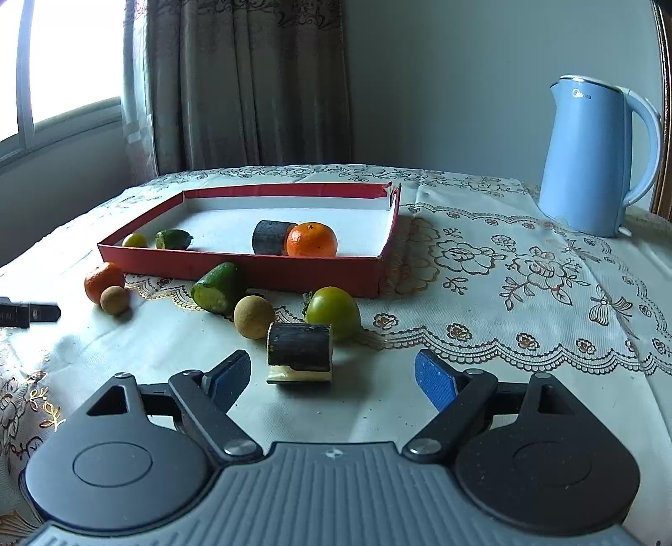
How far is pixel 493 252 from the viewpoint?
0.294 m

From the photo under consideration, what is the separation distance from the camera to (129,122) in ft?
2.383

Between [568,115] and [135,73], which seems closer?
[568,115]

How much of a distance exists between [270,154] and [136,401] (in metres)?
1.074

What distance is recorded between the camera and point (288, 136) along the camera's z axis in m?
1.069

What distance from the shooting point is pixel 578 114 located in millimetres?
292

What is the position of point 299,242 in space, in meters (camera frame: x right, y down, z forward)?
(-0.027, -0.031, 0.260)

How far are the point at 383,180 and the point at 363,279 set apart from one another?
35.1 cm

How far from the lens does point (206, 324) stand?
0.220 m

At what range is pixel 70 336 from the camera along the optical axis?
0.199 m

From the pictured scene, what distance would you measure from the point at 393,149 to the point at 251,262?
3.675 ft

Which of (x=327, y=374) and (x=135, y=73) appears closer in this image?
(x=327, y=374)

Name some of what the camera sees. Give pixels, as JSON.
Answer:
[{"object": "desk", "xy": [514, 421]}]

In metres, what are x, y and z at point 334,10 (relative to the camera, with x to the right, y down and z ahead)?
(0.006, -1.160, 0.983)

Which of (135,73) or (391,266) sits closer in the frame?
(391,266)

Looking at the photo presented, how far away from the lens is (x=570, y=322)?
0.634 ft

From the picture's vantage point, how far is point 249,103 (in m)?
0.883

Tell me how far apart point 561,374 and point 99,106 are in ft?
3.935
